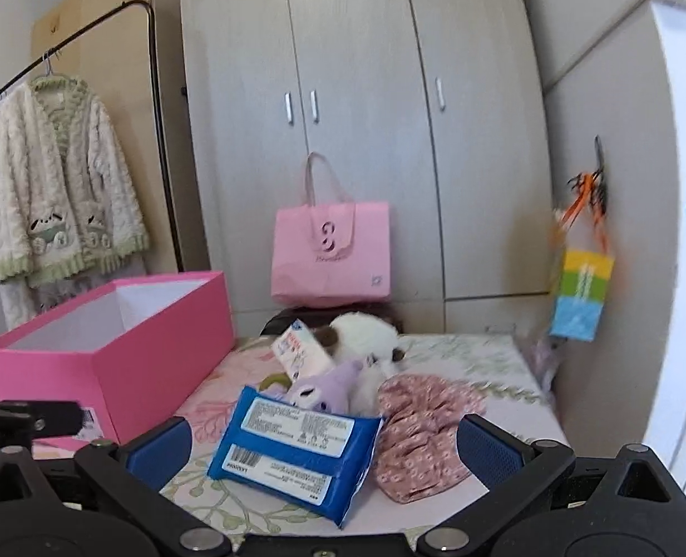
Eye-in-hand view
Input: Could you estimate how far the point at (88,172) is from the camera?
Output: 110.1 cm
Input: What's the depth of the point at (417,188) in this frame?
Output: 111.9 cm
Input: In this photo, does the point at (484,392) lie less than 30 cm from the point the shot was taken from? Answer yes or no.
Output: no
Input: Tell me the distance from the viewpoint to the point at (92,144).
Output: 109.8 cm
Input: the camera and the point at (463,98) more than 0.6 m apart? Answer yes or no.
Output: yes
